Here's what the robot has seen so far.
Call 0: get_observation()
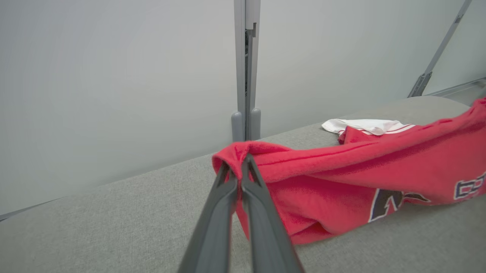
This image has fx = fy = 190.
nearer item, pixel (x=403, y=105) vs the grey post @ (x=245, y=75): Pixel (x=403, y=105)
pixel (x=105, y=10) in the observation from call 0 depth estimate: 35.7 centimetres
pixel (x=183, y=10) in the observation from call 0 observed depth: 40.7 centimetres
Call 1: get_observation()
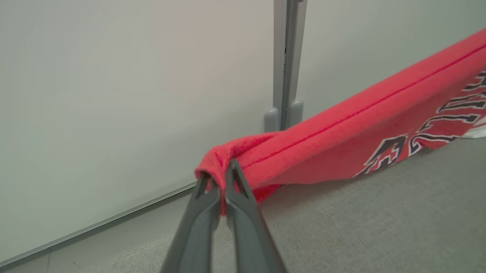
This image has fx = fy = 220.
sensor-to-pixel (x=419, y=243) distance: 21.0 centimetres
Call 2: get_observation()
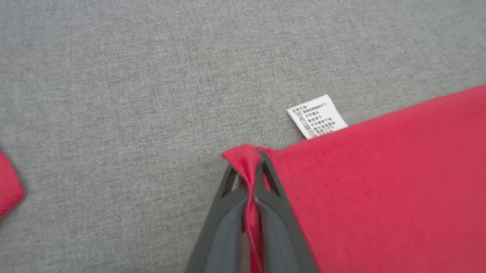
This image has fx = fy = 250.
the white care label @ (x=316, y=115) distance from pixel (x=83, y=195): 11.8 centimetres
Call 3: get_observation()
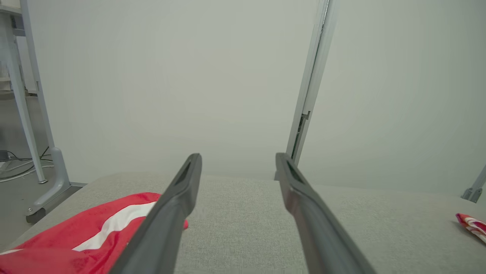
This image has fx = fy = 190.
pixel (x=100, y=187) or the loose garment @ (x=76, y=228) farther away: Pixel (x=100, y=187)
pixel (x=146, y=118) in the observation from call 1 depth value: 42.8 centimetres
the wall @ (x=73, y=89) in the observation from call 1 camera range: 33.2 centimetres
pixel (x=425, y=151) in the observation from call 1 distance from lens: 29.3 centimetres
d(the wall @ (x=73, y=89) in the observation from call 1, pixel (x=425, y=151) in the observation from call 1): 51.6 centimetres
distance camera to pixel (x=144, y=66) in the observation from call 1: 36.5 centimetres
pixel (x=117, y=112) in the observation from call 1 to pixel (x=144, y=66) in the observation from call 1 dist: 10.0 centimetres
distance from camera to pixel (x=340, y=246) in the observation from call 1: 21.7 centimetres
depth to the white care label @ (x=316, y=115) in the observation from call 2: 13.4 centimetres
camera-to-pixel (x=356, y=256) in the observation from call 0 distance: 18.5 centimetres
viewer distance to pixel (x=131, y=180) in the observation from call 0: 29.5 centimetres
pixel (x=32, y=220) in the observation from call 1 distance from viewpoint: 44.4 centimetres
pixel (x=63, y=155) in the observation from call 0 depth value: 50.3 centimetres
